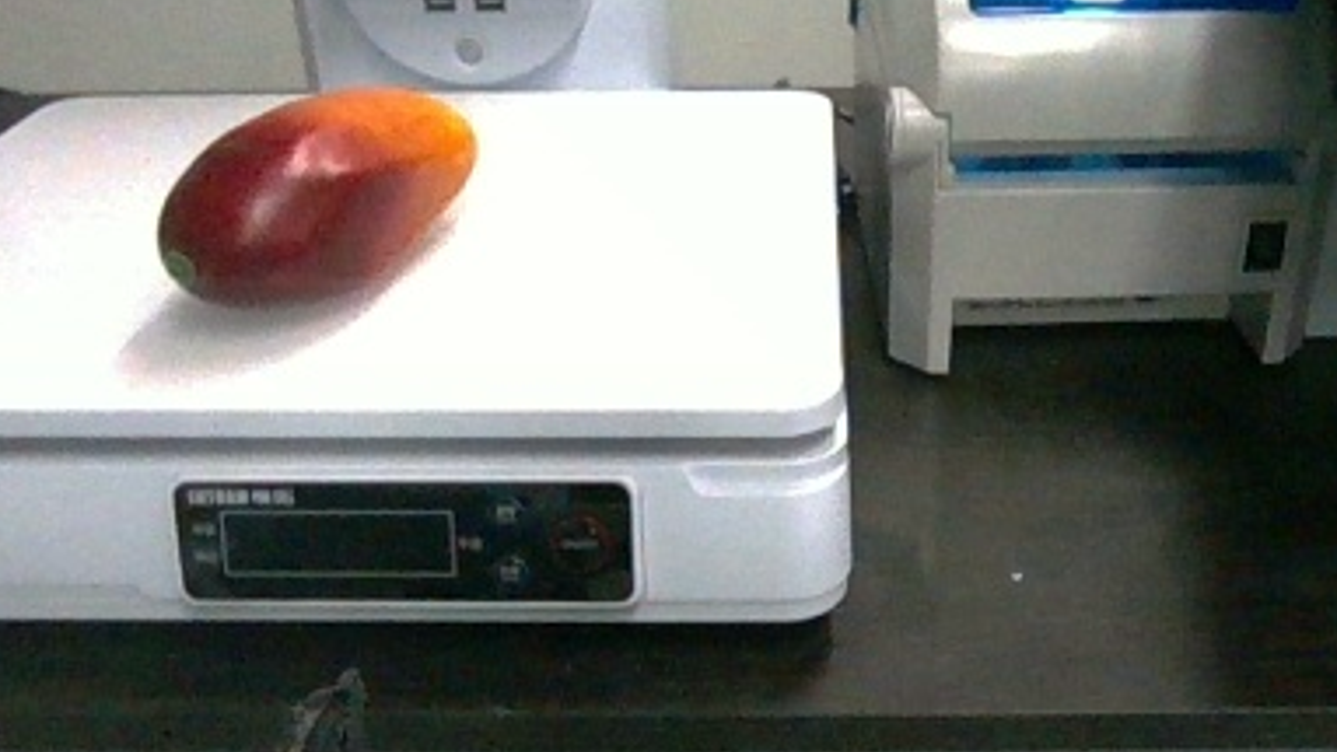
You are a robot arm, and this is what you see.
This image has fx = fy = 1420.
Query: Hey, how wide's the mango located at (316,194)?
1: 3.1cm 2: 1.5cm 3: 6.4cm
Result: 3
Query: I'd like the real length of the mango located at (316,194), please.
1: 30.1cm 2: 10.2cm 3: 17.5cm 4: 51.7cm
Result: 2
